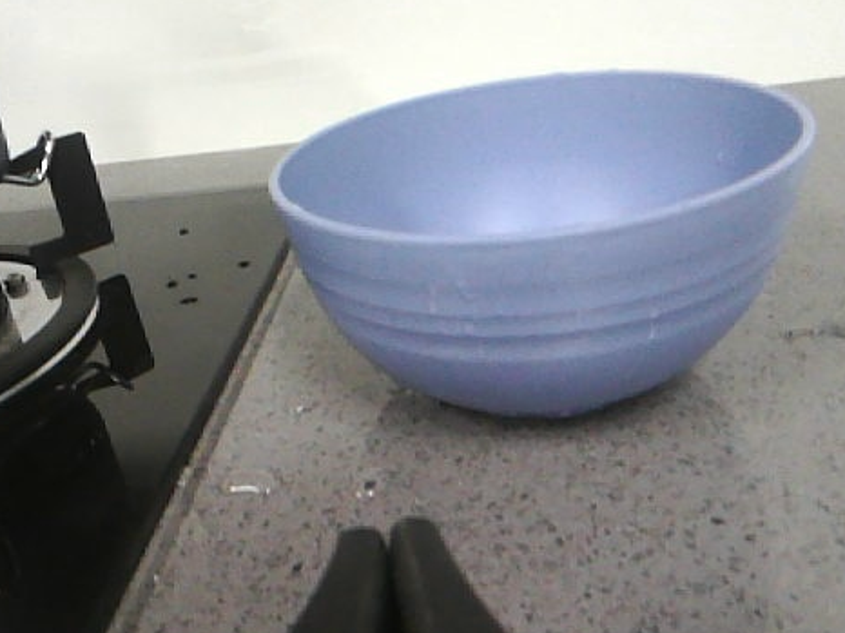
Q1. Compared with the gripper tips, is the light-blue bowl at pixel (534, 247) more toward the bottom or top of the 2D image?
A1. top

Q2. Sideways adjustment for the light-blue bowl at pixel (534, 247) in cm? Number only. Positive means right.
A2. 3.1

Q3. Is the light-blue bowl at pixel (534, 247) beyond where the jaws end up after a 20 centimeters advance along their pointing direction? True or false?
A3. false

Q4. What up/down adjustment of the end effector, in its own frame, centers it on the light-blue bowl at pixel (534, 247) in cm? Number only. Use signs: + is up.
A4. 2.5

